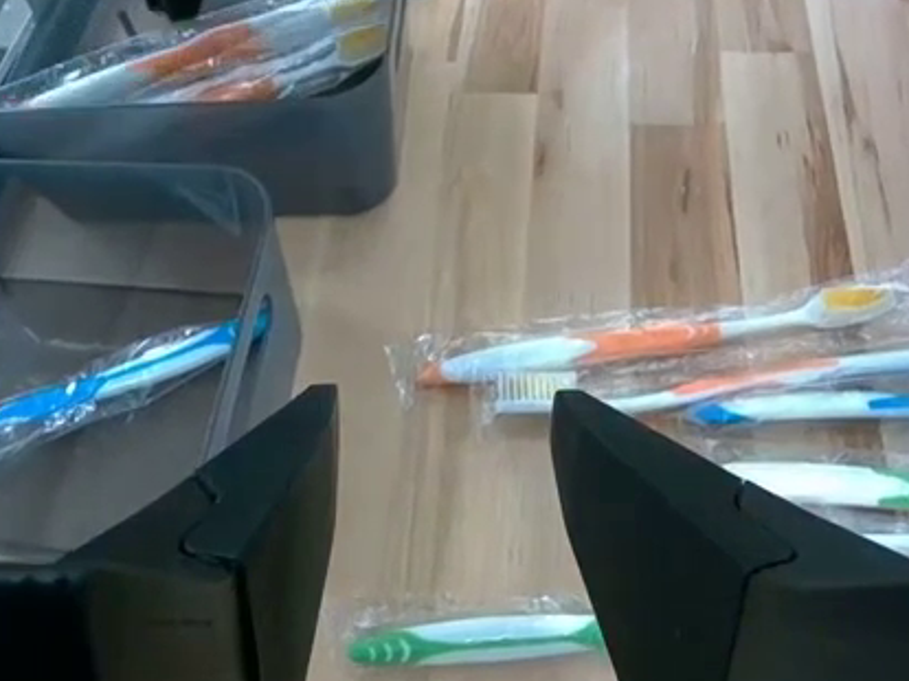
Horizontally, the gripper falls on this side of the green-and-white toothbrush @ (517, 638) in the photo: left
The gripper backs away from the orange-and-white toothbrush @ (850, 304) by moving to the left.
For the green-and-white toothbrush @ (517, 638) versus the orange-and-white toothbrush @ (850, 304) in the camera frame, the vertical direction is down.
